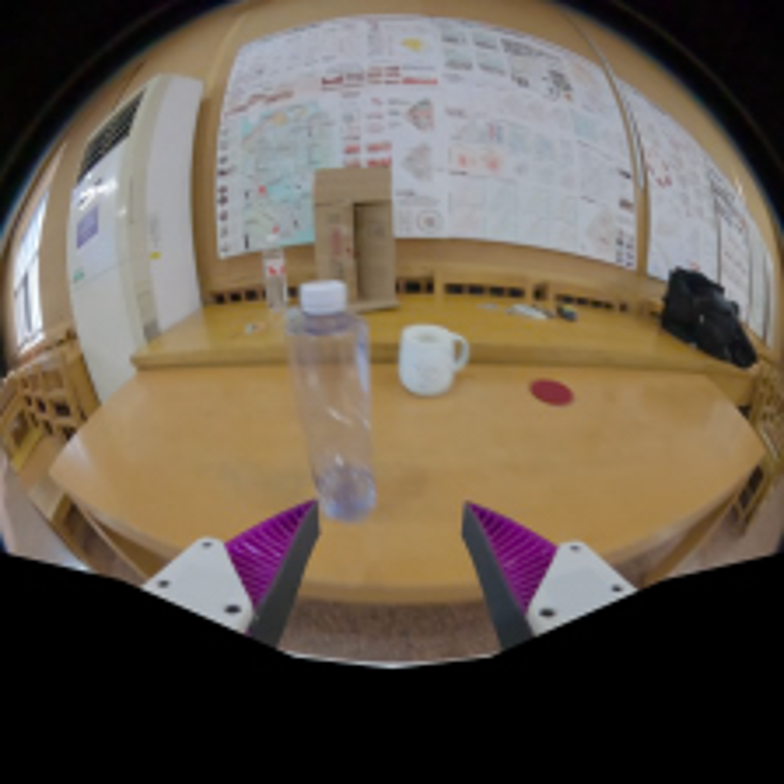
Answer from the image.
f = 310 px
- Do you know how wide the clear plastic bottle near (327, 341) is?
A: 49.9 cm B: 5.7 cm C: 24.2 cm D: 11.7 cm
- B
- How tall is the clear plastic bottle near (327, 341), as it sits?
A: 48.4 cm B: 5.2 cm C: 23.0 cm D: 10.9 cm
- C
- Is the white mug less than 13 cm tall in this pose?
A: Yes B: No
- A
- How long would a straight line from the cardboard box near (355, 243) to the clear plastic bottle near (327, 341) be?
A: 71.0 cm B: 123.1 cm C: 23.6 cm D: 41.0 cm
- A
